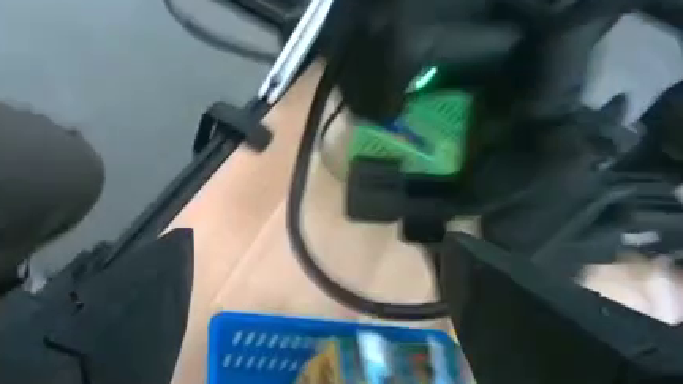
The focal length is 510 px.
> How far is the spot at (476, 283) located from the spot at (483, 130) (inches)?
~7.4 inches
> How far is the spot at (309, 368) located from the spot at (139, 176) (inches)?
~46.9 inches
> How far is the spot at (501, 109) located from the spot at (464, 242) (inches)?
~6.8 inches
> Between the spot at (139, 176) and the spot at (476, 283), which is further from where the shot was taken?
The spot at (139, 176)
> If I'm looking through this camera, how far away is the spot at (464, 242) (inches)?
~4.1 inches
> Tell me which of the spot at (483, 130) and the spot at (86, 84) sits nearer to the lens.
The spot at (483, 130)
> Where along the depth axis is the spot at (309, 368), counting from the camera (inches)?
~11.5 inches
